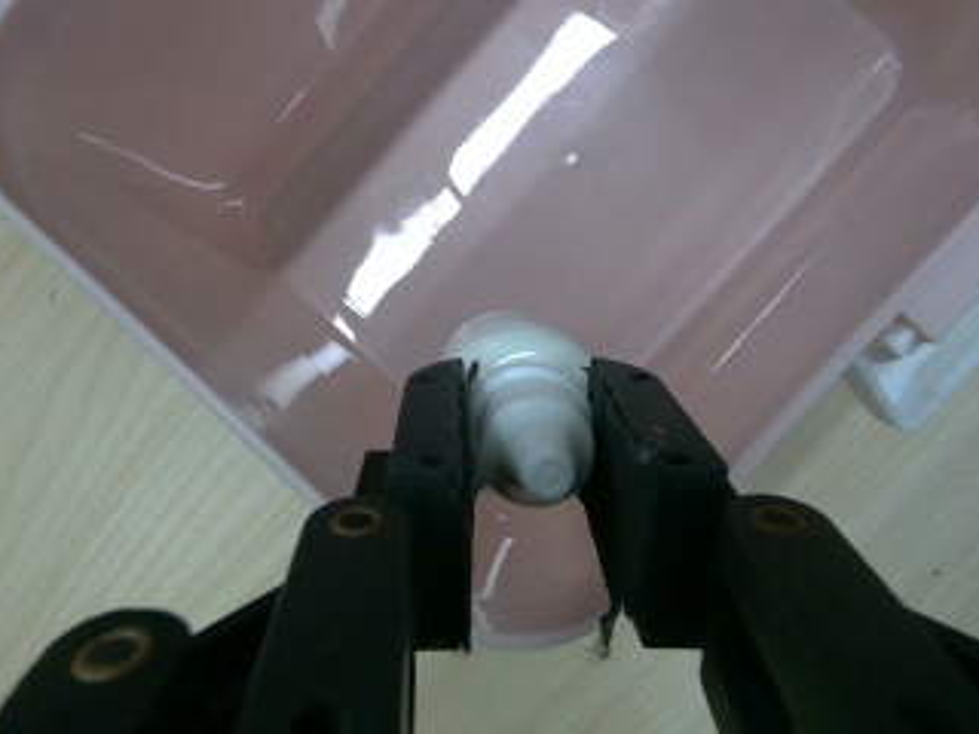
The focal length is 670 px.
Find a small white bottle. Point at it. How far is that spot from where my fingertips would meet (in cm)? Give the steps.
Where the fingertips would meet: at (530, 411), depth ≈ 11.4 cm
Small white bottle: at (527, 417), depth ≈ 9.3 cm
Ahead = object depth − fingertip depth = 9.3 − 11.4 = -2.1 cm
Right of the fingertips ≈ -0.2 cm
Down from the fingertips ≈ 0.0 cm
Straight-line distance = √(ahead² + right² + down²) = √((-2.1)² + (-0.2)² + 0.0²) = 2.1 cm
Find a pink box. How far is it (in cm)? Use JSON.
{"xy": [683, 197], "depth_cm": 23.7}
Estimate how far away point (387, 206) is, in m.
0.244
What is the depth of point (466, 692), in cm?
24.8
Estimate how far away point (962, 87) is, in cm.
22.9
